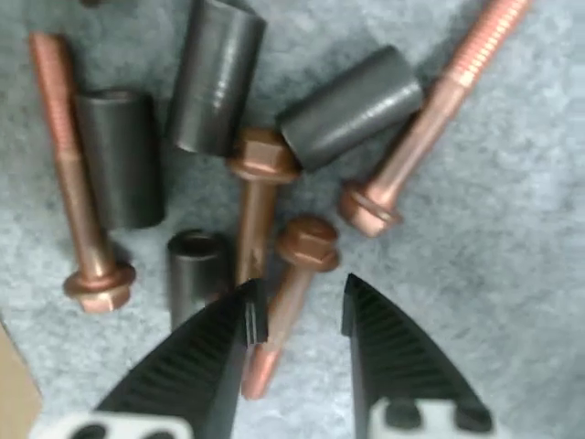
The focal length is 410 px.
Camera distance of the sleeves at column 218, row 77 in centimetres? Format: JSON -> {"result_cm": 9.7}
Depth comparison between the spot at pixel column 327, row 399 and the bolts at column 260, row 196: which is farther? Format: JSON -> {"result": "spot at pixel column 327, row 399"}
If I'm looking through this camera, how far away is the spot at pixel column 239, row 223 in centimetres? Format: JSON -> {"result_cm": 12.1}
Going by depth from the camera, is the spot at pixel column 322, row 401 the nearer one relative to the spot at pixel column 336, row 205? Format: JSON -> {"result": false}
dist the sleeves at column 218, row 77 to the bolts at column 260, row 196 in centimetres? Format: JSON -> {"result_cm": 3.3}
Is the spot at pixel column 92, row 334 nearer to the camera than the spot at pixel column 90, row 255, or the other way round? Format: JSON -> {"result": "spot at pixel column 90, row 255"}
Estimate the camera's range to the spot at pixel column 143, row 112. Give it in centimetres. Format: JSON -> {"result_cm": 10.6}
